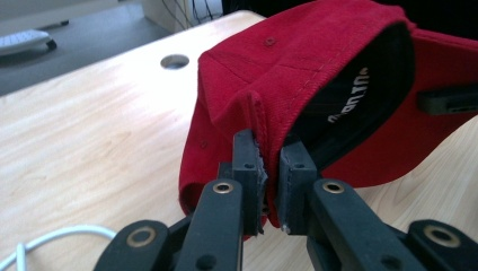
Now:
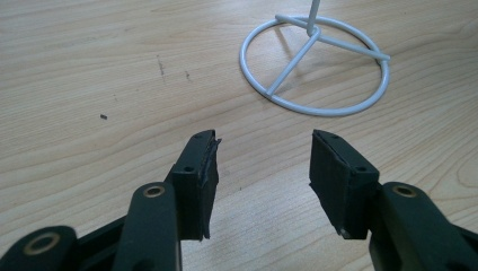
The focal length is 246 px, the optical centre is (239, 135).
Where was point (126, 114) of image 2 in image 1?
out of view
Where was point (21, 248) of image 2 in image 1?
on the gripper
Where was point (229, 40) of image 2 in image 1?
out of view
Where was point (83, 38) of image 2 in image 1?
out of view
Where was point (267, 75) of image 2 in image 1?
out of view
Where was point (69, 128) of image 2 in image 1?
out of view
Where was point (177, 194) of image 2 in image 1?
on the gripper
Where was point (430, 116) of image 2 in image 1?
out of view
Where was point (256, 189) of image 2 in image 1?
out of view
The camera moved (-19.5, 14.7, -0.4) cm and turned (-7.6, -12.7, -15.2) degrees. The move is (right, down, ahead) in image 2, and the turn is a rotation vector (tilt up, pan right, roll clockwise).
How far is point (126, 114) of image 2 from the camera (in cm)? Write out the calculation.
Same point in image 1: out of view, so can't triangulate
Depth by eye ≈ 19.6 cm
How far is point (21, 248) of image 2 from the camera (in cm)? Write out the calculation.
Same point in image 1: it moves with the camera, so can't triangulate
Depth by eye ≈ 5.0 cm
